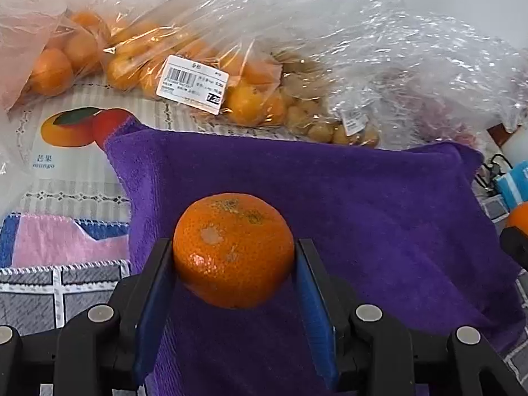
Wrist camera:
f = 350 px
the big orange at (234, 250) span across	3.9 cm
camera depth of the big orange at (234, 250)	10.3 cm
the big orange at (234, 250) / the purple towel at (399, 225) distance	23.8 cm
